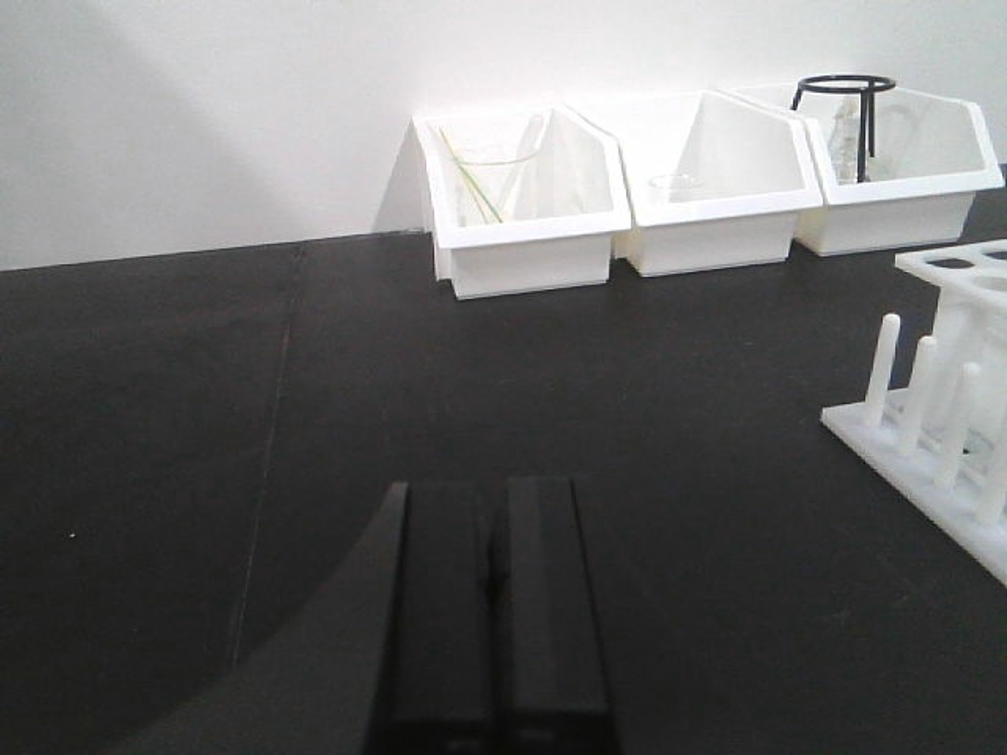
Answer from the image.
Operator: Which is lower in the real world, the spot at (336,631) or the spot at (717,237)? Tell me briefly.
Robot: Of the spot at (336,631) and the spot at (717,237), the spot at (717,237) is lower.
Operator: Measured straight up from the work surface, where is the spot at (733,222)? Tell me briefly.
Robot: Measured up from the work surface, the spot at (733,222) is at 0.044 m.
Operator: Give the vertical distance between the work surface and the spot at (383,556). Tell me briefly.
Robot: The spot at (383,556) is 0.191 m above the work surface.
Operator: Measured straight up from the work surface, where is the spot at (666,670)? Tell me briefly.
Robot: The spot at (666,670) is 0.193 m above the work surface.
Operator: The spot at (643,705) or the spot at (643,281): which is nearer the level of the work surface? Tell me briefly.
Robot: The one that's lower is the spot at (643,281).
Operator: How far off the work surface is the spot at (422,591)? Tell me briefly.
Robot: Relative to the work surface, the height of the spot at (422,591) is 0.191 m.
